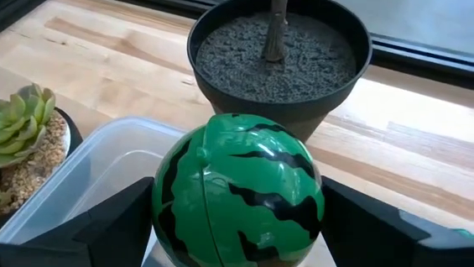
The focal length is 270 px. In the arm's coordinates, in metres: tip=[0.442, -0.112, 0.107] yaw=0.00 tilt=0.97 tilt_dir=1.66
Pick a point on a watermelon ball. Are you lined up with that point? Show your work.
Watermelon ball: at (238, 201)
Going straight down, the gripper lands at: (237, 187)
Offset right in the picture ≈ 0.001 m
Offset up in the picture ≈ -0.018 m
Picture right, in the arm's axes = (cos(yaw), sin(yaw)) = (cos(0.00), sin(0.00)) = (1.000, 0.000)
Picture up, in the arm's axes = (-sin(yaw), cos(yaw)) = (0.000, 1.000)
Move = offset right × picture right + offset up × picture up = 0.001 × (1.000, 0.000) + (-0.018) × (0.000, 1.000) = (0.001, -0.018) m
New position = tip + move = (0.442, -0.112) + (0.001, -0.018) = (0.443, -0.130) m
Length of the move = √(0.001² + (-0.018)²) = 0.018 m
Lined up (within 0.02 m)? 0.018 < 0.02, so yes
